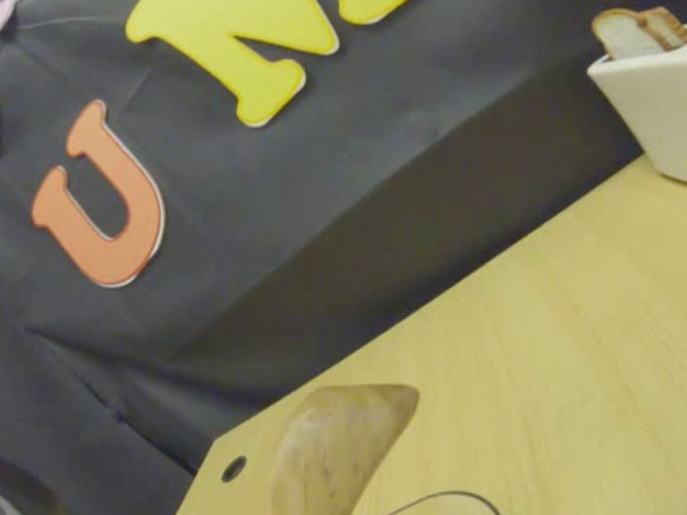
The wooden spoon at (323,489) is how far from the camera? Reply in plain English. That's 91 millimetres.
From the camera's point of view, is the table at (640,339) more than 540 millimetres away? No.
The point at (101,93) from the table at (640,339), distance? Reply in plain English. About 756 millimetres.
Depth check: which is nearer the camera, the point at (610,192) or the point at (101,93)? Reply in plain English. The point at (610,192) is closer to the camera.
